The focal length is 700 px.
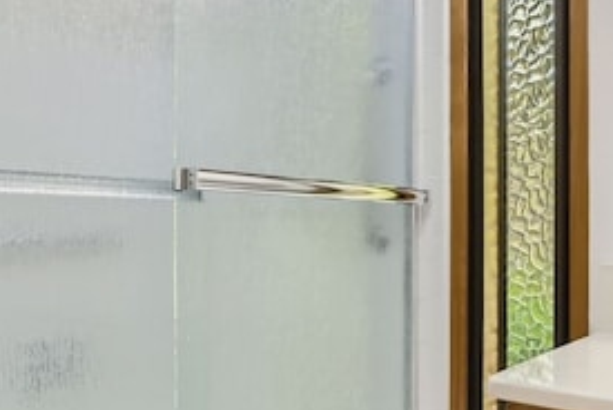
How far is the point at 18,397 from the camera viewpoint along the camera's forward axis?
110 cm

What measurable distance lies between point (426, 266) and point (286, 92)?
0.58 meters

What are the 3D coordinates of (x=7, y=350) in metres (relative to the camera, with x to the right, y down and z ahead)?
(-0.45, 0.22, 1.09)

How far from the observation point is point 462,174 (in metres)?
1.69

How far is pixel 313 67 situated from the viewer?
156 cm

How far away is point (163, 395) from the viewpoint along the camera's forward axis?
1.27 m

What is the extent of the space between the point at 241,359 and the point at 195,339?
132 mm

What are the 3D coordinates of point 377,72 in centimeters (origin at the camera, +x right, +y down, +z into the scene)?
(18, -33, 173)

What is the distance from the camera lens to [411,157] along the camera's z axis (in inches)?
69.6

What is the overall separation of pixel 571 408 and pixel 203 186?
725 millimetres

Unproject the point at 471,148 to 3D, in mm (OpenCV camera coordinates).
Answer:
(406, -138, 1690)

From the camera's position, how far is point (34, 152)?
1117 millimetres

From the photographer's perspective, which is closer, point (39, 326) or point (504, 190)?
point (39, 326)

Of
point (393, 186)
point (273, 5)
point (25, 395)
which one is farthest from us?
point (393, 186)

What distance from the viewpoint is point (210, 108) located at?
1335 mm

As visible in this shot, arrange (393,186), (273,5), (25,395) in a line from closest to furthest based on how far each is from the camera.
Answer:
(25,395), (273,5), (393,186)

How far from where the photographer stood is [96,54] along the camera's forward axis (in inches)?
46.9

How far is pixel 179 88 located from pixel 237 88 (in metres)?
0.14

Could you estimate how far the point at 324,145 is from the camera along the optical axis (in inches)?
62.2

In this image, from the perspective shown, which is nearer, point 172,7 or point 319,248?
point 172,7

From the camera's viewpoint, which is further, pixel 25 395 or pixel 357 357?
pixel 357 357

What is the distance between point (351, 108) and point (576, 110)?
0.51 m

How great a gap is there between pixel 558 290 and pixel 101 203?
1.00 m
